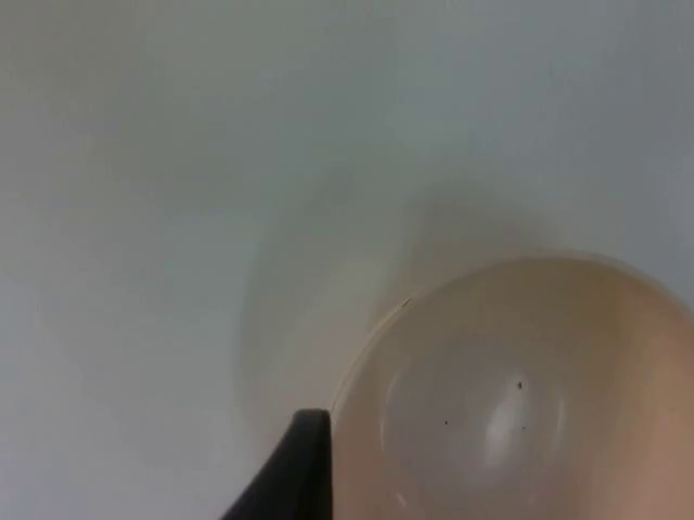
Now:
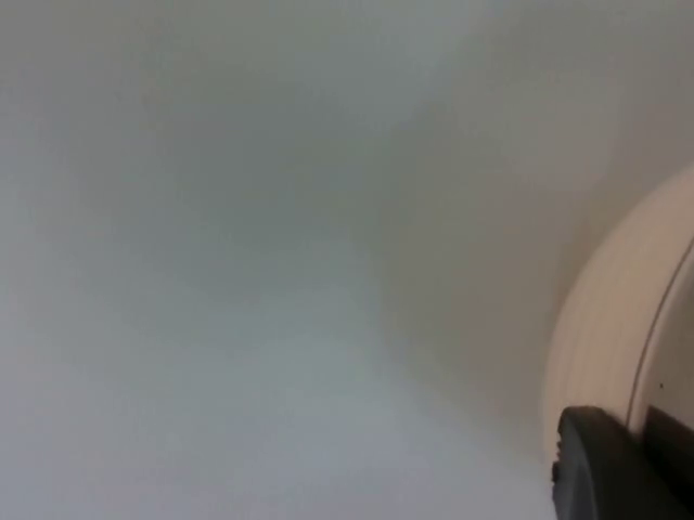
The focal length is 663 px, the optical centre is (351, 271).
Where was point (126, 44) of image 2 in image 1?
[120, 225]
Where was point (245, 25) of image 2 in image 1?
[197, 203]
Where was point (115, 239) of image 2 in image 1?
[122, 352]
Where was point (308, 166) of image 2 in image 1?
[249, 287]
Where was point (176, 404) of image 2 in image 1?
[172, 463]
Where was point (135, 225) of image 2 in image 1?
[134, 341]
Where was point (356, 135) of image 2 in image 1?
[280, 263]
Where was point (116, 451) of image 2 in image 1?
[133, 501]
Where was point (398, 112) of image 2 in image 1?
[307, 244]
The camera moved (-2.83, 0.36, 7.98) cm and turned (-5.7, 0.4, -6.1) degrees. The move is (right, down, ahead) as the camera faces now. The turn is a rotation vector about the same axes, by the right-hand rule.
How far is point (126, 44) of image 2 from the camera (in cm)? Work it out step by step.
Match in image 1: (120, 225)
Lens distortion: small
Without the rotation = (120, 225) rotated by (5.7, -0.4, 6.1) degrees = (121, 133)
Disparity in y = 133 - 44 = 89 px
Pixels from centre = 133 - 271 = -138 px
Depth = (focal length * move down - pixels from centre * move ahead) / disparity = (663 * 0.36 - (-138) * 7.98) / 89 = (238.68 - (-1101.24)) / 89 = 1339.92 / 89 = 15.1 cm
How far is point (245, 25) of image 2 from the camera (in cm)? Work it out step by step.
Match in image 1: (197, 203)
Lens distortion: small
Without the rotation = (197, 203) rotated by (5.7, -0.4, 6.1) degrees = (201, 119)
Disparity in y = 119 - 25 = 94 px
Pixels from centre = 119 - 271 = -152 px
Depth = (focal length * move down - pixels from centre * move ahead) / disparity = (663 * 0.36 - (-152) * 7.98) / 94 = (238.68 - (-1212.96)) / 94 = 1451.64 / 94 = 15.4 cm
